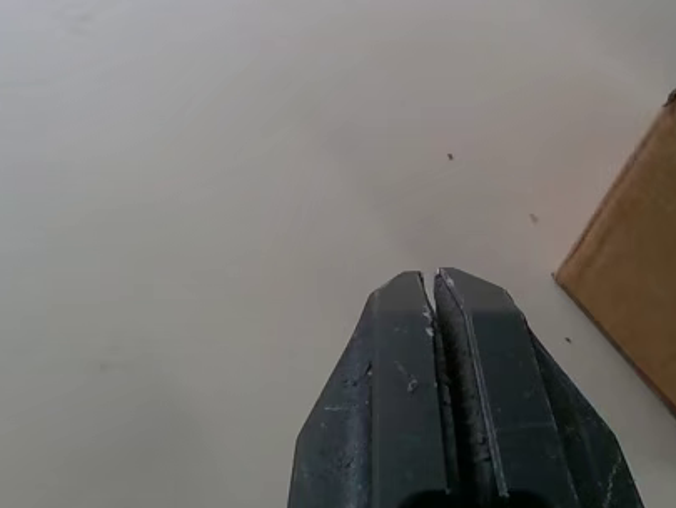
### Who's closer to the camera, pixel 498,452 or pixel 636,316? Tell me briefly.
Pixel 498,452.

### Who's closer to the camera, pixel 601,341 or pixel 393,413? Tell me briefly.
Pixel 393,413.

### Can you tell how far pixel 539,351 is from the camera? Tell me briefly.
Its depth is about 7.2cm.

